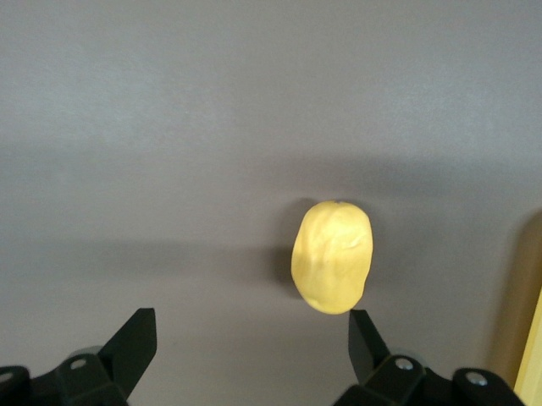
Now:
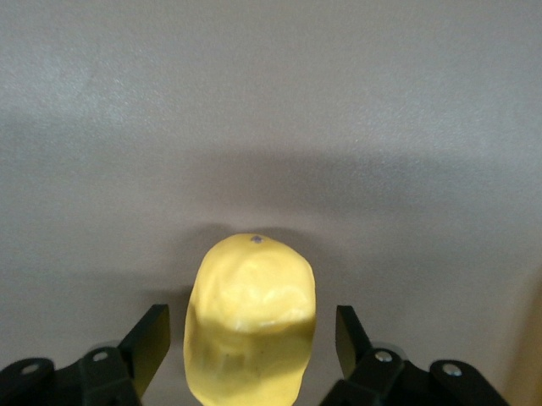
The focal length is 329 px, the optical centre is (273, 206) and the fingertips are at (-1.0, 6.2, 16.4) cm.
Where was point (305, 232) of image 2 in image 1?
[365, 202]
